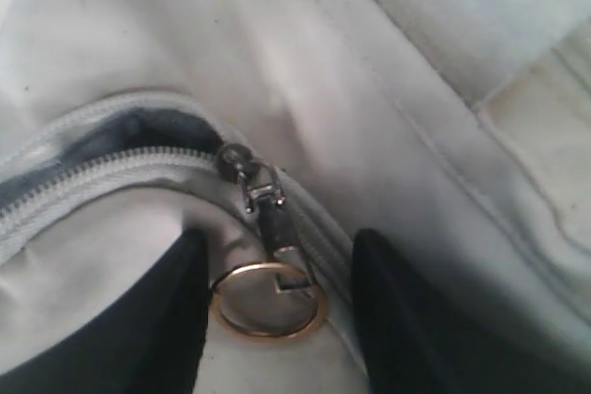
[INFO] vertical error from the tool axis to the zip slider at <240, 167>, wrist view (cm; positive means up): 2.5
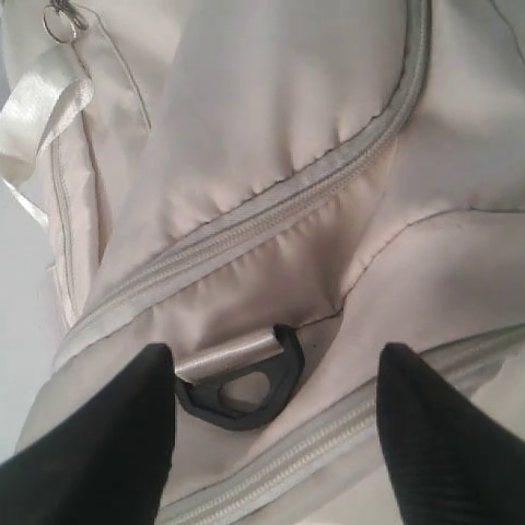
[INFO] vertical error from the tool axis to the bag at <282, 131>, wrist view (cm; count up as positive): 4.1
